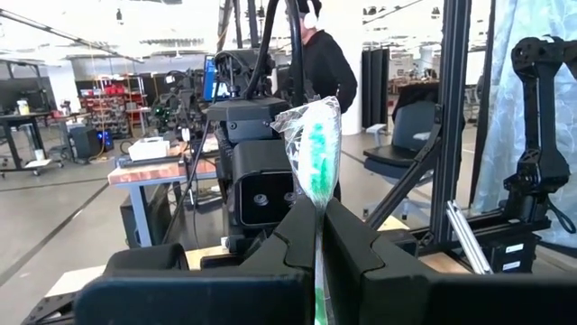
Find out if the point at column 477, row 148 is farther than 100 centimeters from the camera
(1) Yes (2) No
1
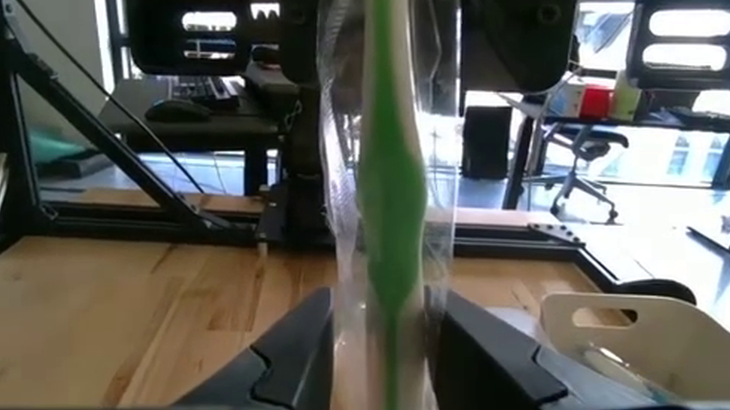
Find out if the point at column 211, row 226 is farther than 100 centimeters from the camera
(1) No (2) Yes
1
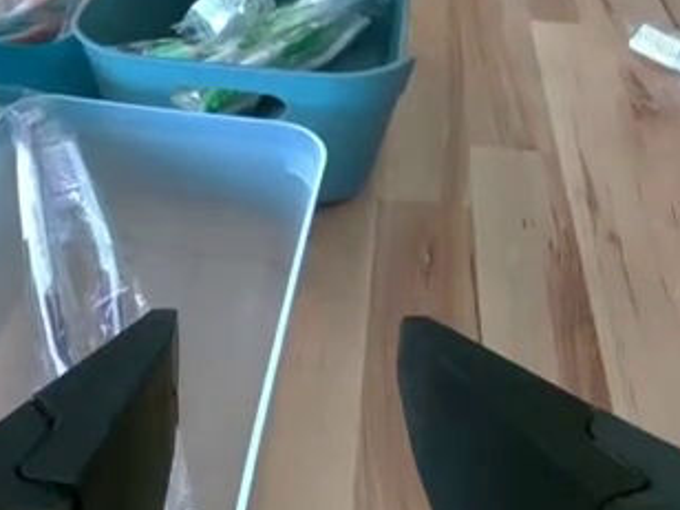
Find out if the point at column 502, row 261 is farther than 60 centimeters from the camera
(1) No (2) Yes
1
